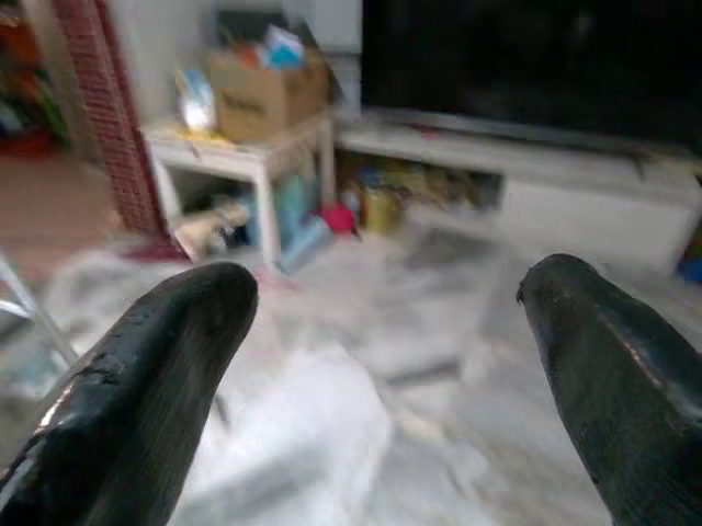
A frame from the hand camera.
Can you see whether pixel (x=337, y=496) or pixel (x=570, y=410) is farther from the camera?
pixel (x=337, y=496)
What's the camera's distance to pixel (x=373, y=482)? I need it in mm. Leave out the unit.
871
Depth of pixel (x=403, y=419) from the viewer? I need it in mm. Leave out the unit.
984
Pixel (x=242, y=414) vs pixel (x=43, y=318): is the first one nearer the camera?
No
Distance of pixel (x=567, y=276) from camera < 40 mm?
No
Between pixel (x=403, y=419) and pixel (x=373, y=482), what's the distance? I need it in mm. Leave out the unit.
157
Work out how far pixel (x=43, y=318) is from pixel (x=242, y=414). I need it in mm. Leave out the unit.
449
